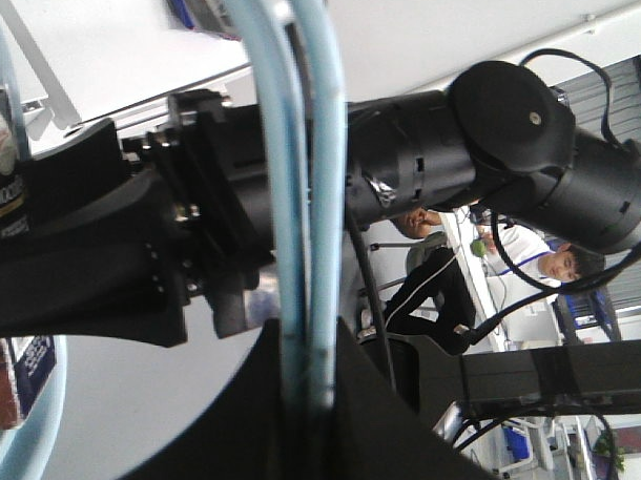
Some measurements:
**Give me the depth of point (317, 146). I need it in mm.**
Close to 88 mm.

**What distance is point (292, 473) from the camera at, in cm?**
I'd estimate 8.9 cm.

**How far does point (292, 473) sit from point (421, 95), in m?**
Roughly 0.213 m.

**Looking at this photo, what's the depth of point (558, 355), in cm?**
43.0 cm or so.

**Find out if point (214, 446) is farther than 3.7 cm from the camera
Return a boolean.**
True

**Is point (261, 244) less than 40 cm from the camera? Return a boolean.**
True

